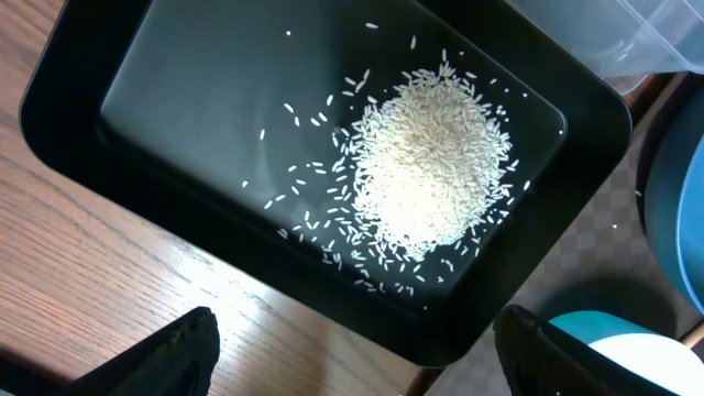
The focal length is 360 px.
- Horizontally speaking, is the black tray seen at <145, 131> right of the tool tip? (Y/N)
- N
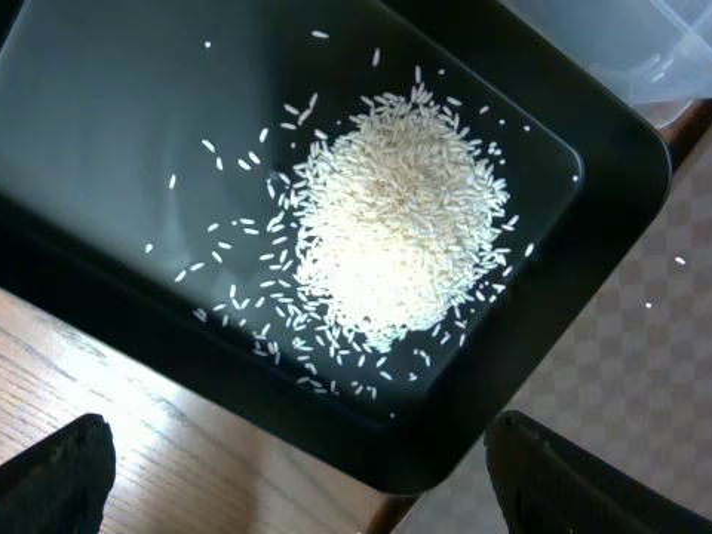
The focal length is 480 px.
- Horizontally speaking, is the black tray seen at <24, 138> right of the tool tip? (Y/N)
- N
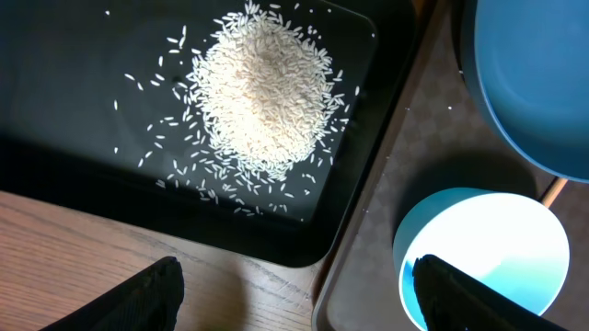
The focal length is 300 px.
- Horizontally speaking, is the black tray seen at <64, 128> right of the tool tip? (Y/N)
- N
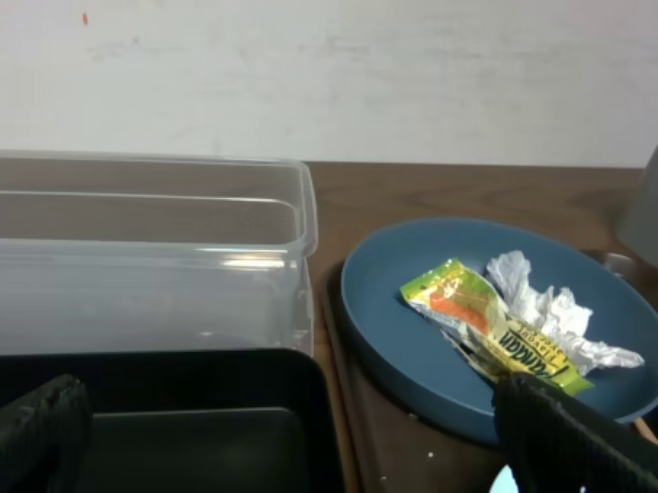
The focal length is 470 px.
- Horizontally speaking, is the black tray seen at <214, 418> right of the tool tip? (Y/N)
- N
